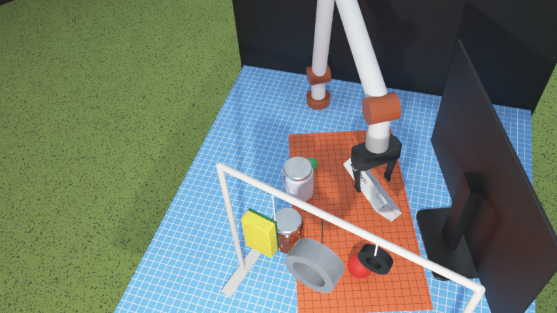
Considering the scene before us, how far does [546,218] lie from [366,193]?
0.458 metres

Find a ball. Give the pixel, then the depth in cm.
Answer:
(357, 267), 128.0 cm

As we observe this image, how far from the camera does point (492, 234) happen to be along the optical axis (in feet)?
3.651

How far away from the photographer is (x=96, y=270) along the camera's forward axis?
2.357m

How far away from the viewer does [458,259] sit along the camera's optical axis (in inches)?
52.52

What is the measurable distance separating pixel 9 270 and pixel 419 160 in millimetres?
1975

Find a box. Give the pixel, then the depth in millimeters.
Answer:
[376,193], 1251 millimeters

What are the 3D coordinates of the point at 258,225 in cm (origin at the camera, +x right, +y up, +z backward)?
(-4.1, -14.4, -103.7)

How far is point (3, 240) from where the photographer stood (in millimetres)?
2491

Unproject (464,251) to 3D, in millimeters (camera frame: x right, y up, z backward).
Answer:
(498, -254, -1348)

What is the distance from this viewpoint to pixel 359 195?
1495mm

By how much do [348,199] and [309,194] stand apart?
119mm

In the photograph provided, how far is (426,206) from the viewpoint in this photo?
1458 mm

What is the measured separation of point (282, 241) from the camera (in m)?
1.332

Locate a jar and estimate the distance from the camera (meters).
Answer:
[288, 228], 1.306 meters

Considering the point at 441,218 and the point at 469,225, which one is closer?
the point at 469,225

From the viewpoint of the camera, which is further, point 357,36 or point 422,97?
point 422,97

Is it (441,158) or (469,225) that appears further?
(441,158)

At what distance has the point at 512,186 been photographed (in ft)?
3.259

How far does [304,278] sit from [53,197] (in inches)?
79.70
